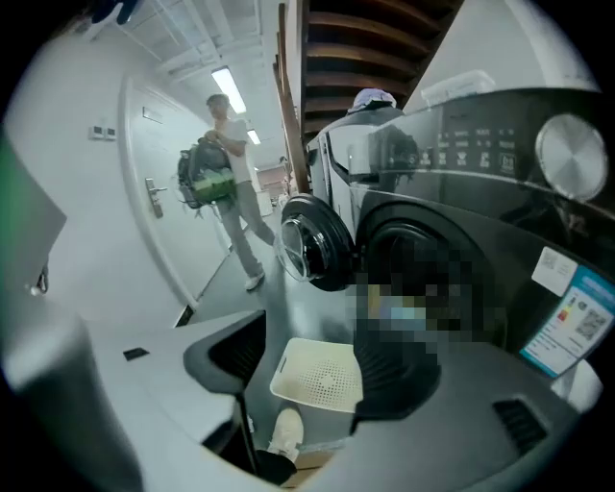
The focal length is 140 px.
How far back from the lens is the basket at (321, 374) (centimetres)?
~43.3 cm
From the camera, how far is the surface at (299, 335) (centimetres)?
~74.2 cm
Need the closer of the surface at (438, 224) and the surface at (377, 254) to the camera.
The surface at (438, 224)
